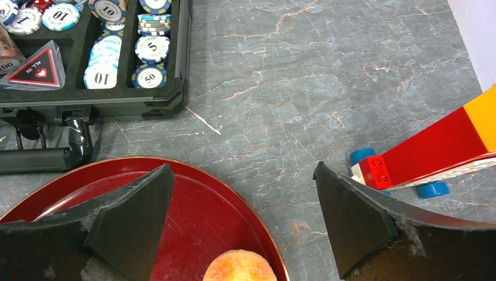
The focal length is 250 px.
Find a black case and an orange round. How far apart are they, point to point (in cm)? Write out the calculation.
Black case: pixel (71, 106), depth ≈ 25.4 cm
Orange round: pixel (240, 266), depth ≈ 21.4 cm
Offset in the image plane ≈ 22.2 cm
Depth offset = 25.4 - 21.4 = 4.0 cm
Total distance = √(offset in the image plane² + depth offset²) = √(22.2² + 4.0²) = 22.6 cm
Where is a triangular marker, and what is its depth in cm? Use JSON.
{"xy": [38, 75], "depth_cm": 26.6}
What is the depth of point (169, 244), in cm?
25.2
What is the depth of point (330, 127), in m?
0.309
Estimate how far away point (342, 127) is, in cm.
30.9
